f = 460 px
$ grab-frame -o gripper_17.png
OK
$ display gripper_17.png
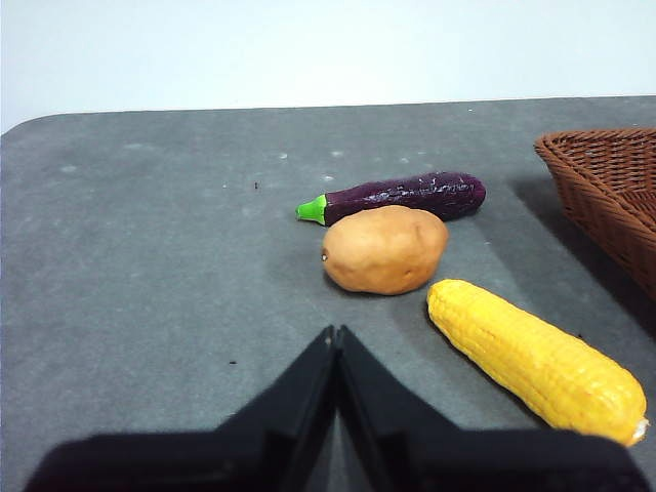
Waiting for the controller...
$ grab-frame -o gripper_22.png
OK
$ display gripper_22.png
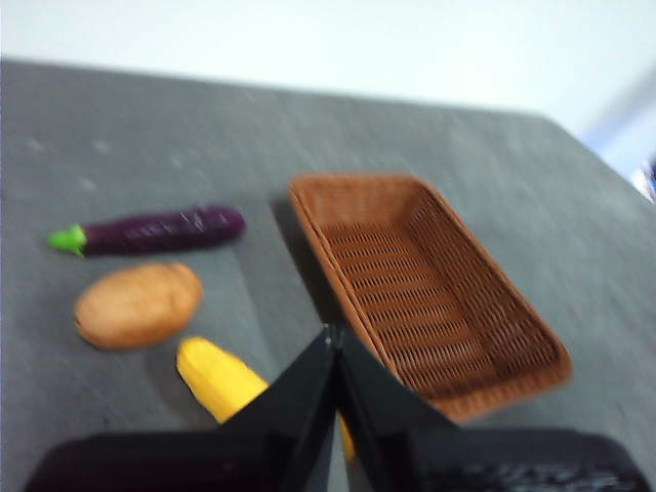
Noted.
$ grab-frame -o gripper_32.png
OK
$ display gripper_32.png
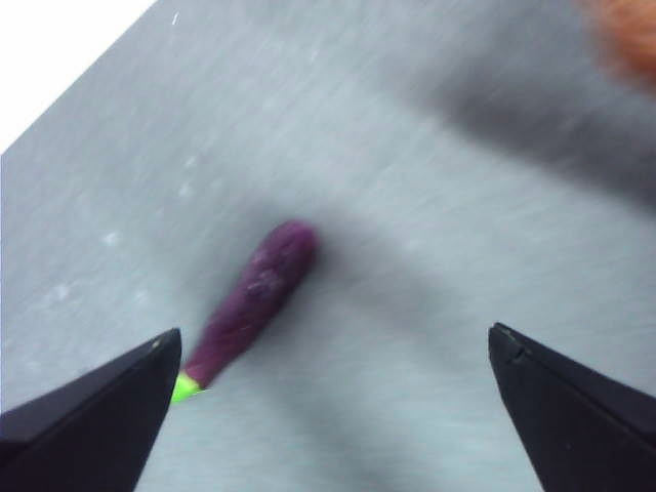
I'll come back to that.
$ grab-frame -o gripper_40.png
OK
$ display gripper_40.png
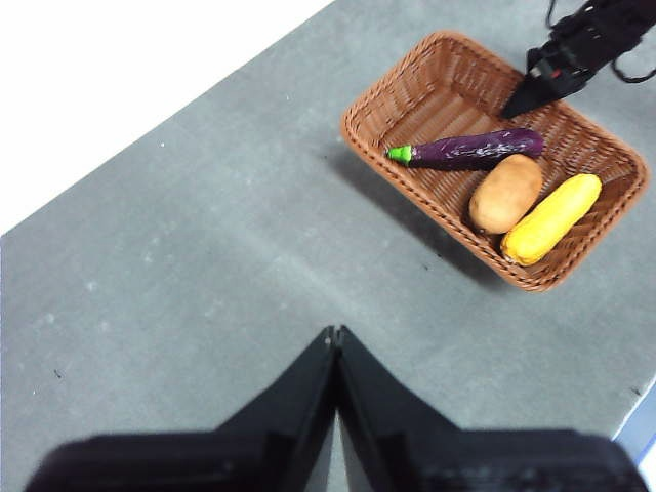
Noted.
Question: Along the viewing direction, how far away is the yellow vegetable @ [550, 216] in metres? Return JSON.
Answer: {"result_m": 0.515}

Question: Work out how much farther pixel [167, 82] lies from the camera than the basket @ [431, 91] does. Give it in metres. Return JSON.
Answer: {"result_m": 0.106}

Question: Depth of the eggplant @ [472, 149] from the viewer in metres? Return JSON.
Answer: {"result_m": 0.572}

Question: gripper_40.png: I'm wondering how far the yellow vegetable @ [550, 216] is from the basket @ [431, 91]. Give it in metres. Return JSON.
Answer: {"result_m": 0.261}

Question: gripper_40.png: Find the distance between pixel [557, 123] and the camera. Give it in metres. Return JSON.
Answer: {"result_m": 0.562}

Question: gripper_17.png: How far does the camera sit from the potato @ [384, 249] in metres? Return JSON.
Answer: {"result_m": 0.301}

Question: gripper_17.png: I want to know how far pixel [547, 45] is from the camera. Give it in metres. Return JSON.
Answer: {"result_m": 0.716}

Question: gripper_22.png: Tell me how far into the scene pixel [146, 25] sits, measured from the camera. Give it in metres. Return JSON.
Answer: {"result_m": 0.641}

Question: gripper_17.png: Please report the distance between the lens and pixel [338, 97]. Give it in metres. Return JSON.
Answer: {"result_m": 0.730}

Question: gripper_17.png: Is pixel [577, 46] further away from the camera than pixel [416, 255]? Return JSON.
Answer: {"result": true}

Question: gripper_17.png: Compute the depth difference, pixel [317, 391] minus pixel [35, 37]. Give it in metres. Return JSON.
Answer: {"result_m": -0.550}

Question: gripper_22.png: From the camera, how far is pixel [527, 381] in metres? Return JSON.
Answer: {"result_m": 0.398}

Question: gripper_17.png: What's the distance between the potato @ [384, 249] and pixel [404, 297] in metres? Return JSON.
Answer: {"result_m": 0.051}

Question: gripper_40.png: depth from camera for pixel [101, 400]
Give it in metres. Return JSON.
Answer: {"result_m": 0.555}

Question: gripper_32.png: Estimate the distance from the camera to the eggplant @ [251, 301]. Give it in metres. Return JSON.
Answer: {"result_m": 0.346}

